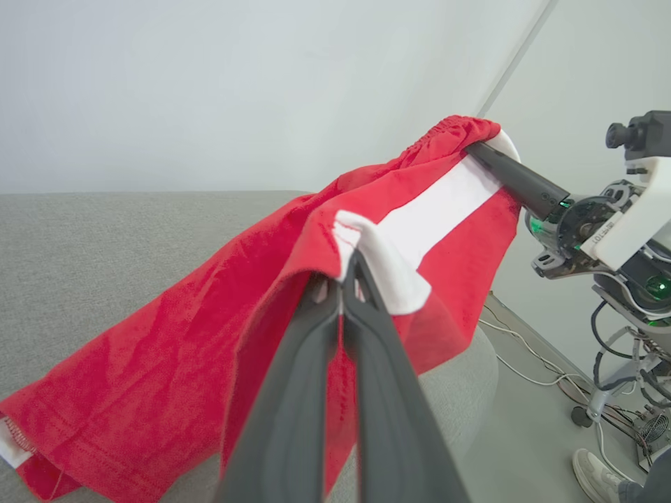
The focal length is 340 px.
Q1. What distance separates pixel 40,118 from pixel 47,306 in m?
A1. 0.323 metres

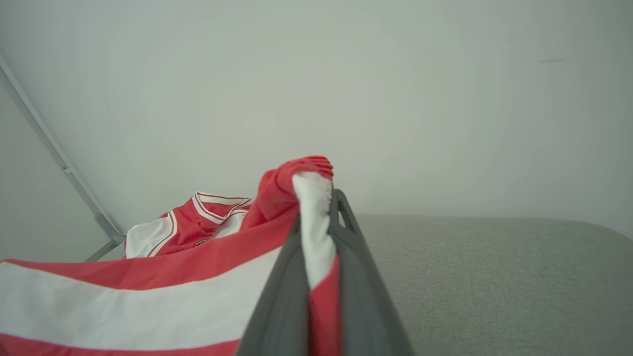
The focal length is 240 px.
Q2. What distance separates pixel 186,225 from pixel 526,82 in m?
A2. 0.705 metres

